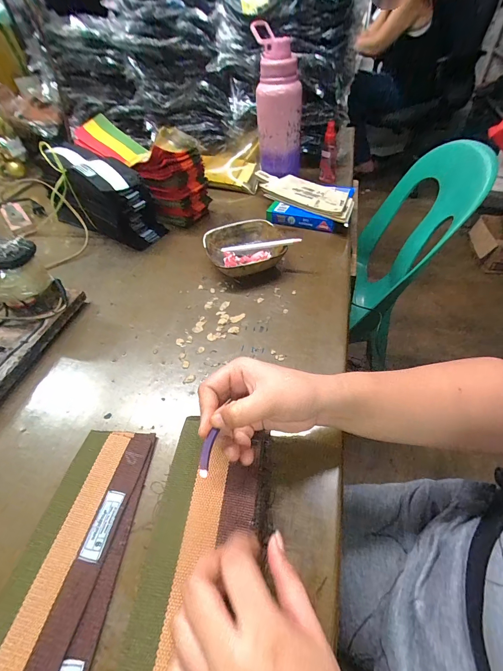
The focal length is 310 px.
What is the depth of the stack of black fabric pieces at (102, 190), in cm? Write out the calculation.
Endpoints: (65, 143), (146, 249)
True size ≈ 26.6 cm
Size in pixels = √((146 − 65)² + (249 − 143)²) = 133 px
Distance = focal length × true size / size in pixels = 310 × 26.6 / 133 = 62.0 cm
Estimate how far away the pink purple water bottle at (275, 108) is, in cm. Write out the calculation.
Endpoints: (268, 23), (278, 177)
True size ≈ 31.4 cm
Size in pixels = √((278 − 268)² + (177 − 23)²) = 154 px
Distance = focal length × true size / size in pixels = 310 × 31.4 / 154 = 63.2 cm
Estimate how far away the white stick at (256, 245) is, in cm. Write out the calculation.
Endpoints: (221, 251), (301, 241)
True size ≈ 13.6 cm
Size in pixels = √((301 − 221)² + (251 − 241)²) = 81 px
Distance = focal length × true size / size in pixels = 310 × 13.6 / 81 = 52.0 cm
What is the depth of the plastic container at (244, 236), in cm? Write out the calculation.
Endpoints: (203, 247), (287, 247)
True size ≈ 14.5 cm
Size in pixels = 287 − 203 = 84 px
Distance = focal length × true size / size in pixels = 310 × 14.5 / 84 = 53.5 cm
